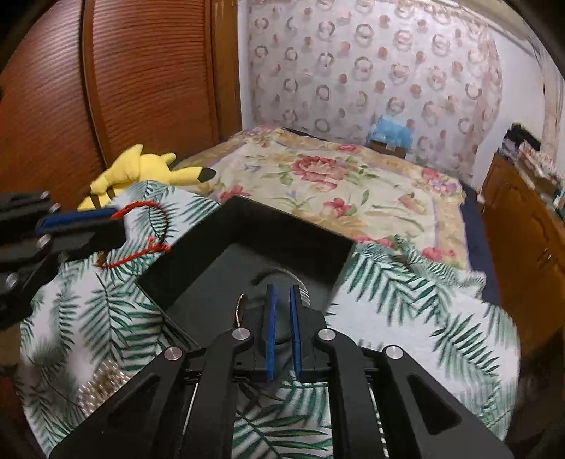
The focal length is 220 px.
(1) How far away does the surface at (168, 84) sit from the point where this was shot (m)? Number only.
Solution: 0.75
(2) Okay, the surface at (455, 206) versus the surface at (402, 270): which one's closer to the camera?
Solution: surface at (402, 270)
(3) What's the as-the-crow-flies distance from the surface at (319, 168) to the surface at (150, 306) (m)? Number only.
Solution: 0.95
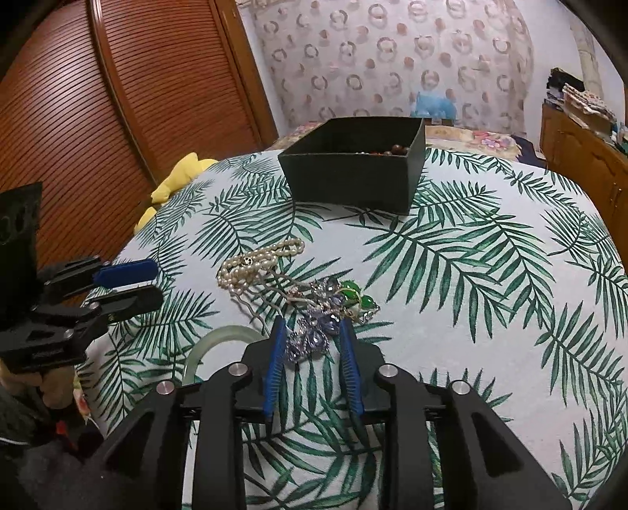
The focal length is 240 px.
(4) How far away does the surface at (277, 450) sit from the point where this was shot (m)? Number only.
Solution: 0.10
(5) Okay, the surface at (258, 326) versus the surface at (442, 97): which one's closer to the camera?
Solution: surface at (258, 326)
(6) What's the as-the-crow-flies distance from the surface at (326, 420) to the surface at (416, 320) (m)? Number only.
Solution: 0.08
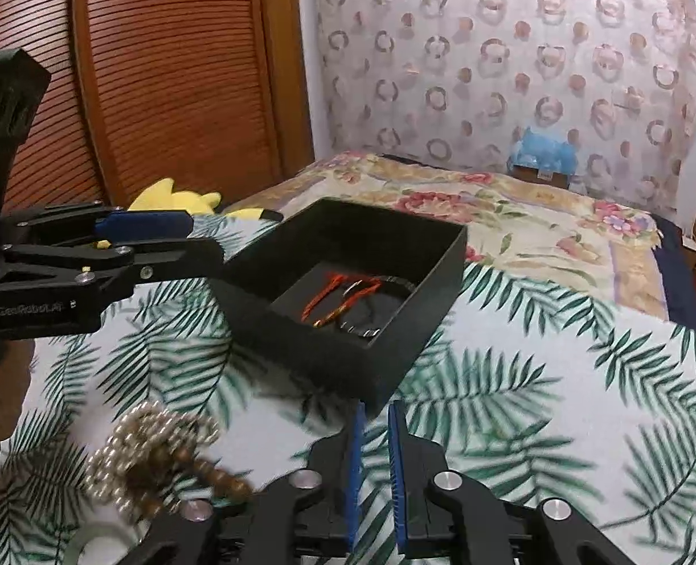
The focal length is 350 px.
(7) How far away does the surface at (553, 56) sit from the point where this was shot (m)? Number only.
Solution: 1.32
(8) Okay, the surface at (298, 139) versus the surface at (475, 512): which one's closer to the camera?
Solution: surface at (475, 512)
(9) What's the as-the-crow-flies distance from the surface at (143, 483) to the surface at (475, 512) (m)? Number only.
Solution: 0.18
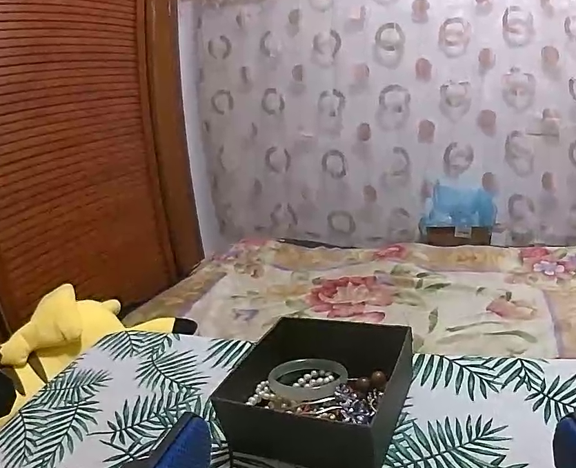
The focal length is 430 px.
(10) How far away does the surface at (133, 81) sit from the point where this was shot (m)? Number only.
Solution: 1.34
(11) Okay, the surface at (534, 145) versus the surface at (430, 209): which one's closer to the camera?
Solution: surface at (534, 145)
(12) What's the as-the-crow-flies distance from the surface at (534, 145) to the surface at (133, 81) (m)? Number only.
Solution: 1.77
